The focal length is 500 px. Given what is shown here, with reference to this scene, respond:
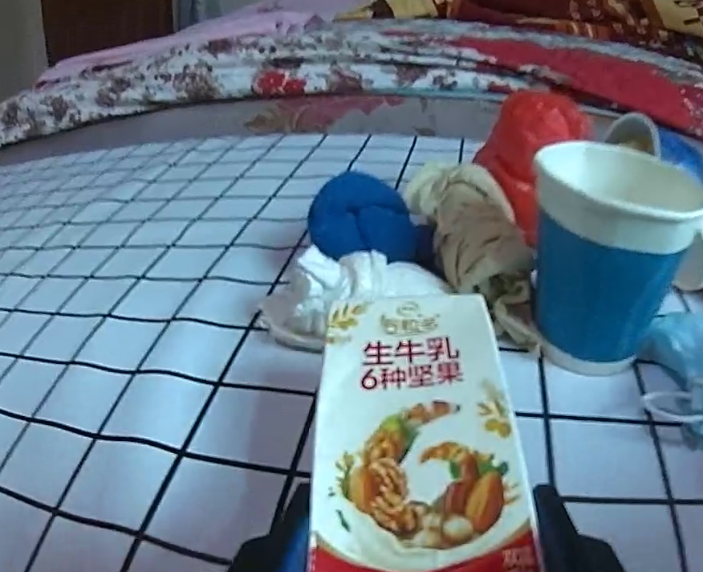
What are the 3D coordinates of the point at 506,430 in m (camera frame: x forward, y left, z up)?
(0.110, -0.037, -0.034)

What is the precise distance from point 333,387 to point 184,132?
54.5 cm

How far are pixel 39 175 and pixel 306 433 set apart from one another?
54.5 centimetres

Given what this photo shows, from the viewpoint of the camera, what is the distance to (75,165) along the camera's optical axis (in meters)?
0.515

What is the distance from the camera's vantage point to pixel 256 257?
291 mm

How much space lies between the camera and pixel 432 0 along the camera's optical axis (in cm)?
114.9

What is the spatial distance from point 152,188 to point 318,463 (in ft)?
1.213

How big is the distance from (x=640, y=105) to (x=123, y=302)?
1.730 ft

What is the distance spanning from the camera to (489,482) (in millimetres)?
100

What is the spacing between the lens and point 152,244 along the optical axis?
0.319 metres

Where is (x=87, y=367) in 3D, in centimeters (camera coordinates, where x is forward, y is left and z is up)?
(21.8, 13.3, -3.4)

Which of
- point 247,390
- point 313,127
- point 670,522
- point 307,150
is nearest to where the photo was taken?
point 670,522

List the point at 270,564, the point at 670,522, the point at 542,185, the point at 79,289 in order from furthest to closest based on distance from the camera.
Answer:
the point at 79,289, the point at 542,185, the point at 670,522, the point at 270,564

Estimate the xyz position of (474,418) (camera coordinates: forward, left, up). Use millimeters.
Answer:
(115, -30, -32)

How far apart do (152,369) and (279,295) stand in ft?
0.239

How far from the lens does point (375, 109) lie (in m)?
0.529

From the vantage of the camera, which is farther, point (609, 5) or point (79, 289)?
point (609, 5)

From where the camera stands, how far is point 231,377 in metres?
0.205

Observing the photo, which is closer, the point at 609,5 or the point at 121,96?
the point at 121,96

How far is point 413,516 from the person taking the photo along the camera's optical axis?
9.7 centimetres

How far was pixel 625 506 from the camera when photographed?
0.441 feet

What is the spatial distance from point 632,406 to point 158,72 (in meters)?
0.646

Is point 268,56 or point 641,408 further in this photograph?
point 268,56
